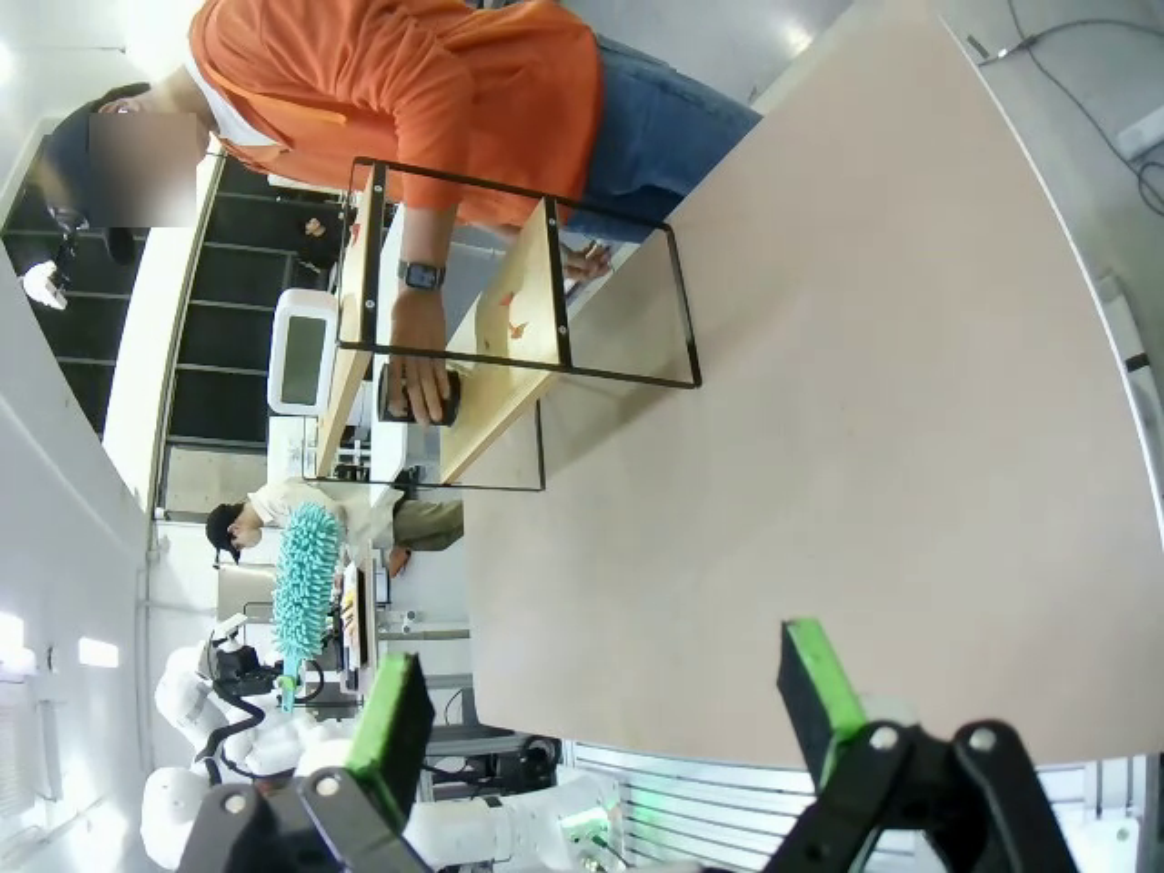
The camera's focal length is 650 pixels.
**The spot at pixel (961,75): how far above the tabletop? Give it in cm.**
About 0.0 cm.

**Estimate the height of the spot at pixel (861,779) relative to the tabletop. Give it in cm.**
About 32.7 cm.

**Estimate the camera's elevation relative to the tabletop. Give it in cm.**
About 40.7 cm.

